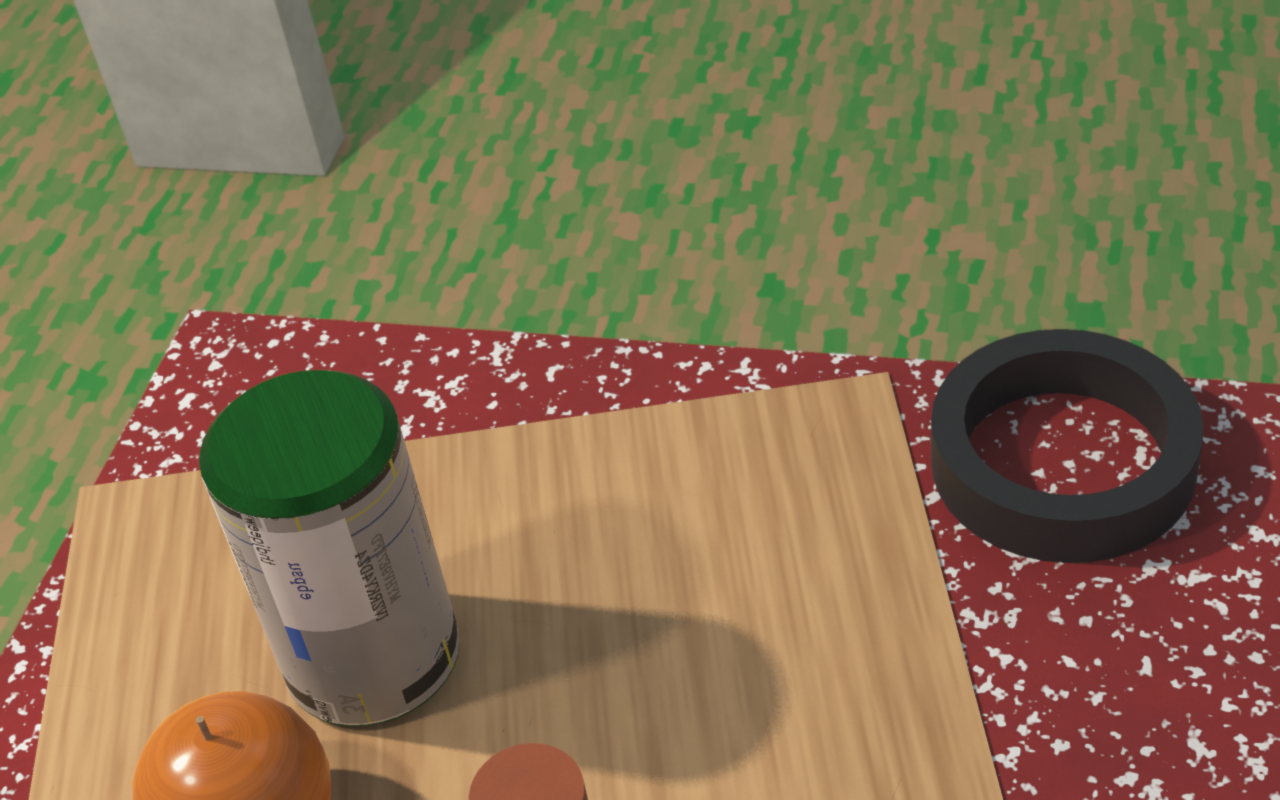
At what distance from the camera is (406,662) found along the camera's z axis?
657 millimetres

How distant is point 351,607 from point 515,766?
6.09 inches

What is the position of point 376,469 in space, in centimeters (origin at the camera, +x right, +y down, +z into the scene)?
(-8.4, 2.2, 60.1)

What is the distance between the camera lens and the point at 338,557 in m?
0.609

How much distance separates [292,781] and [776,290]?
1621mm

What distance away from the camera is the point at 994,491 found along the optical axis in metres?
0.693

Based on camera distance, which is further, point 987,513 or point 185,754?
point 987,513

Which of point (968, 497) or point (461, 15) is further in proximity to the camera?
point (461, 15)

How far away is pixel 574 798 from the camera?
1.573 feet

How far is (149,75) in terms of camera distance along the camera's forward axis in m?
2.369

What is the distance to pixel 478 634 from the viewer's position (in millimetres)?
701

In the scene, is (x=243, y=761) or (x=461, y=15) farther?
(x=461, y=15)

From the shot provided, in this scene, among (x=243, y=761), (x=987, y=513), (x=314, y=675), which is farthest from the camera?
(x=987, y=513)

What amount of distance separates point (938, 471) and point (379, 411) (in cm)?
22.6

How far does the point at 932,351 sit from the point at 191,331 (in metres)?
1.352

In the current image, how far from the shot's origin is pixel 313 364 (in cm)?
81.8

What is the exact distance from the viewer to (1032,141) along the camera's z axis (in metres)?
2.327

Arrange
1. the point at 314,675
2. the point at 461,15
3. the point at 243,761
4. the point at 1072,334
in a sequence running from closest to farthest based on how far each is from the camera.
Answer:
the point at 243,761 → the point at 314,675 → the point at 1072,334 → the point at 461,15

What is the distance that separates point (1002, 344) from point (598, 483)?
170 mm

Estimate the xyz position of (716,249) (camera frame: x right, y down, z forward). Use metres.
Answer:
(0.091, -0.180, 2.248)

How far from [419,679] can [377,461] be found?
10.3cm

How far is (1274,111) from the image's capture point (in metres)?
2.317

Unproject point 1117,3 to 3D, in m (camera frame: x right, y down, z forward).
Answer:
(0.638, -0.530, 2.513)
